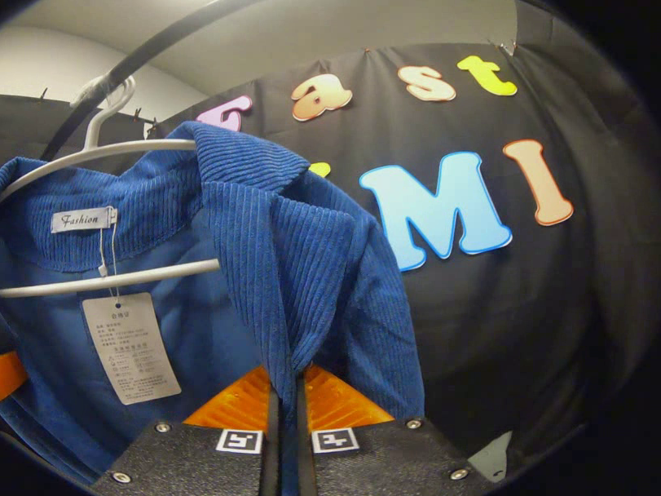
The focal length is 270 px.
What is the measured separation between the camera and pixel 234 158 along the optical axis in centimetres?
12.9

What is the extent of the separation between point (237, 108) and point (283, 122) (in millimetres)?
238

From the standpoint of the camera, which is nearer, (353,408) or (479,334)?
(353,408)

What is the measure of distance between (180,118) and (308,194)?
48.78 inches

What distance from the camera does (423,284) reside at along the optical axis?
609 mm

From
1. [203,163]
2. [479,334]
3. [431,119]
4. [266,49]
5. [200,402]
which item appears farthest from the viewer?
[266,49]

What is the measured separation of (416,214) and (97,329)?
666 mm

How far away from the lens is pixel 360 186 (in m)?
0.713

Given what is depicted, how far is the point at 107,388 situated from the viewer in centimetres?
10.4

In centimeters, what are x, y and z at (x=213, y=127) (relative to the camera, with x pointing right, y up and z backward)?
(-7.2, 8.8, -13.8)

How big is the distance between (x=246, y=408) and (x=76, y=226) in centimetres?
16.8

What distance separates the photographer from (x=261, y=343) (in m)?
0.112

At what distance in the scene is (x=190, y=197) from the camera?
0.523 ft

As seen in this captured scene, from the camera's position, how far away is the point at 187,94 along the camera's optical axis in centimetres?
169.4

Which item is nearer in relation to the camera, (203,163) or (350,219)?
(203,163)

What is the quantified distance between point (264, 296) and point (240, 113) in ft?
3.401

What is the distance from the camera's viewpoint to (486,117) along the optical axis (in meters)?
0.615

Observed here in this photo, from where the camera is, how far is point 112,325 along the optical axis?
11.8 centimetres

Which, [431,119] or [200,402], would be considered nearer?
[200,402]

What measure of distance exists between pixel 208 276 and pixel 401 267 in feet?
1.748

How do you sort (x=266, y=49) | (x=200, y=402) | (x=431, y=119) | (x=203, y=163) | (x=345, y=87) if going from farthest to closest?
(x=266, y=49)
(x=345, y=87)
(x=431, y=119)
(x=200, y=402)
(x=203, y=163)

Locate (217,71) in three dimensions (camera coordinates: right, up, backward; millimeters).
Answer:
(-957, 1865, -1713)

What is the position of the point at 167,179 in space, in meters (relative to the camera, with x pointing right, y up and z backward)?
(-0.113, 0.056, -0.152)
